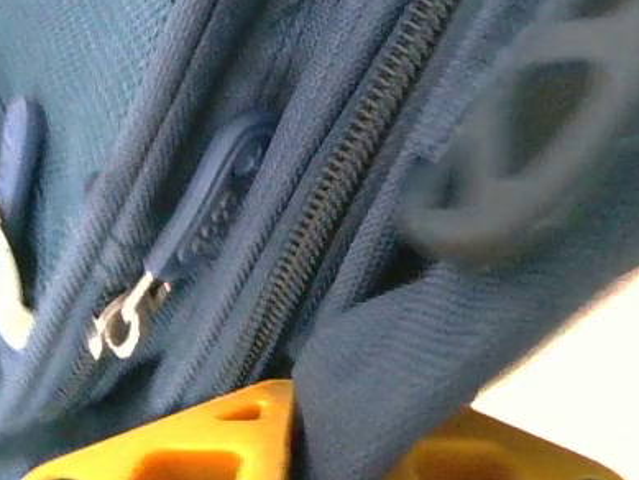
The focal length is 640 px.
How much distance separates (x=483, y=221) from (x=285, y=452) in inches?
1.32

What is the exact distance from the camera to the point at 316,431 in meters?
0.075

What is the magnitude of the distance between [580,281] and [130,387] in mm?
86

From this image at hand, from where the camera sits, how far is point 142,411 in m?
0.117

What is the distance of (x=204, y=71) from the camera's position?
9.4 cm

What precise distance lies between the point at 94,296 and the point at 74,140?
3.0 cm

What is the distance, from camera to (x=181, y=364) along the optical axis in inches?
4.16

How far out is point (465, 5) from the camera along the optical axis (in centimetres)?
7.5

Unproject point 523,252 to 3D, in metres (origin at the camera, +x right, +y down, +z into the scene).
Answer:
(0.020, 0.001, 0.063)

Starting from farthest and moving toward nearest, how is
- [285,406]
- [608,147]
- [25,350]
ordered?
[25,350]
[285,406]
[608,147]

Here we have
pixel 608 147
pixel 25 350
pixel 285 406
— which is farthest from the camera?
pixel 25 350

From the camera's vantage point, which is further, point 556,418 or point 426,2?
point 556,418

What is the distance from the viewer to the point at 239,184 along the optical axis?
0.098m

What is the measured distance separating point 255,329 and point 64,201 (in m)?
0.051

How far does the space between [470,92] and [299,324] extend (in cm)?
4.2

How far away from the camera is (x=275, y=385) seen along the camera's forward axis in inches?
3.46

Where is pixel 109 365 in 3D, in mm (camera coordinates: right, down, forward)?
(-37, 22, 116)

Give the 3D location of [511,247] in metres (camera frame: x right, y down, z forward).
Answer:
(0.019, 0.001, 0.063)

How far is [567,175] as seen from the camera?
0.197 ft

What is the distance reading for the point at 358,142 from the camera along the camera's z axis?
0.083 meters

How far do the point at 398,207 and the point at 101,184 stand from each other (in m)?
0.052

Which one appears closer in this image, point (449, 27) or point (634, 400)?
point (449, 27)
